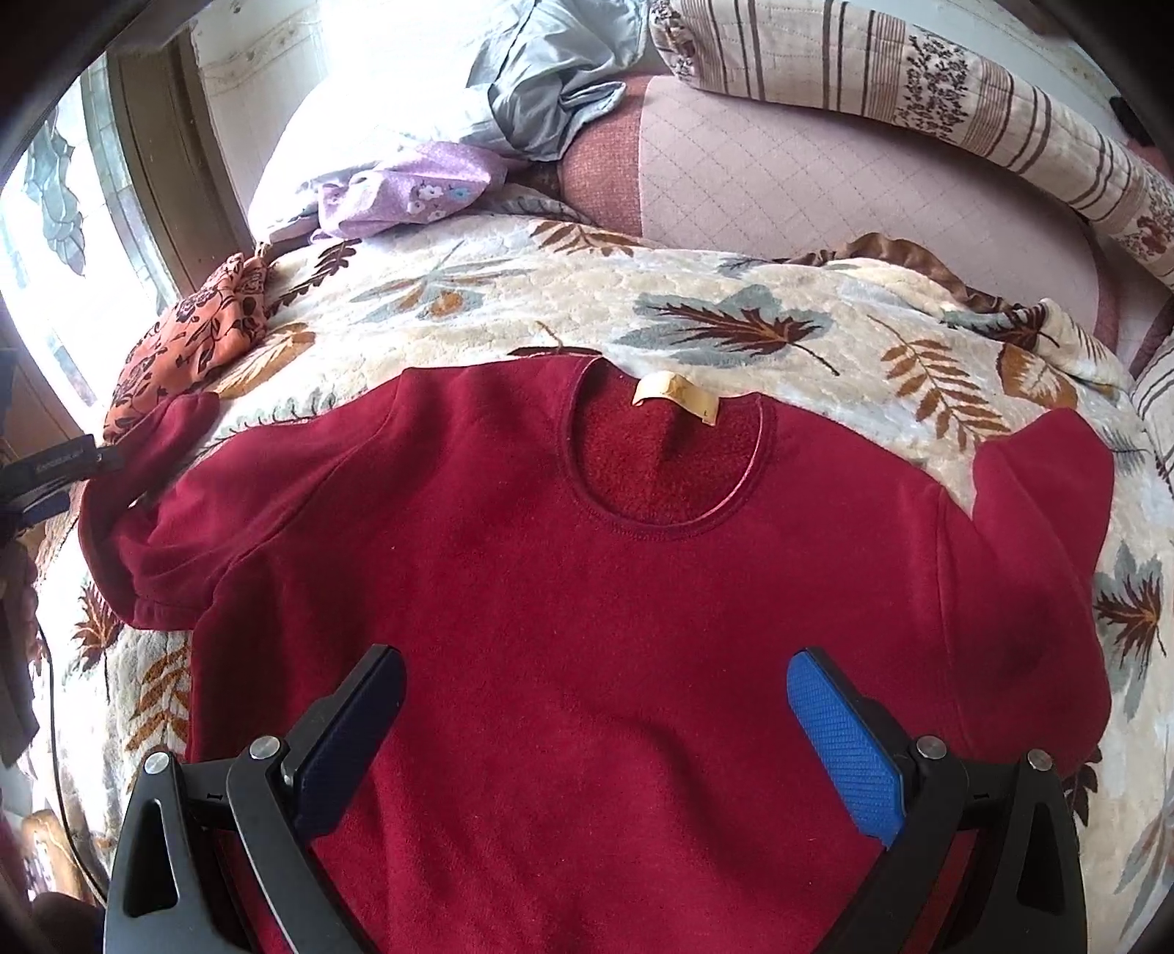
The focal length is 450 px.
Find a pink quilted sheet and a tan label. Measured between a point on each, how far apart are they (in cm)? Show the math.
Pink quilted sheet: pixel (807, 191), depth ≈ 32.9 cm
Tan label: pixel (675, 392), depth ≈ 22.8 cm
Gap in the image plane ≈ 32.1 cm
Depth gap = 32.9 - 22.8 = 10.1 cm
Straight-line distance = √(gap in the image plane² + depth gap²) = √(32.1² + 10.1²) = 33.7 cm
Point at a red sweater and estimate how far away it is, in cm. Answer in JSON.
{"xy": [587, 624], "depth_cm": 17.5}
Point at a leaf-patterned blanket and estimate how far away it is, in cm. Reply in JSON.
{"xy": [734, 315], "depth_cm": 30.7}
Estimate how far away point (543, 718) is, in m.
0.15
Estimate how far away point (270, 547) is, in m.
0.17
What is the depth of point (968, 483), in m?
0.20
